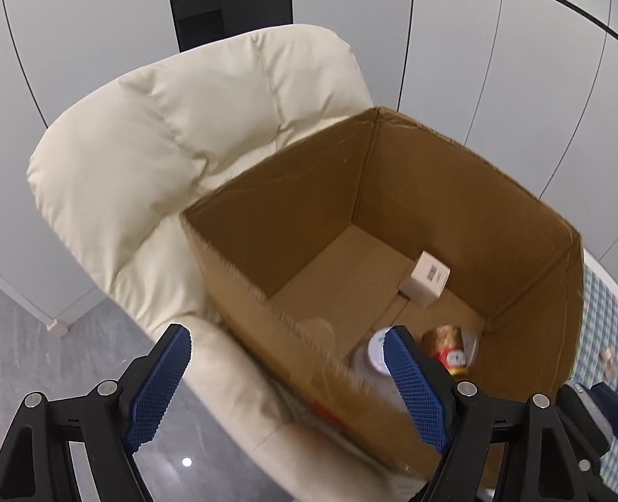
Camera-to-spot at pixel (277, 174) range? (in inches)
10.1 inches
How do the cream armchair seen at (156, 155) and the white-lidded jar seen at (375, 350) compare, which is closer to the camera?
the cream armchair
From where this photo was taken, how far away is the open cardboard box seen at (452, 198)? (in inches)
12.9 inches
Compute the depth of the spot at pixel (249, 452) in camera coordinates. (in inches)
7.7 inches
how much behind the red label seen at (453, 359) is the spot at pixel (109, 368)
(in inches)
15.7 inches
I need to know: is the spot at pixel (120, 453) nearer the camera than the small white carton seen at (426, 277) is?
yes
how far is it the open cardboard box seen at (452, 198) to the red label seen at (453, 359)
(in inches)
7.7 inches
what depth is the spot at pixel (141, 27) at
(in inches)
16.9 inches
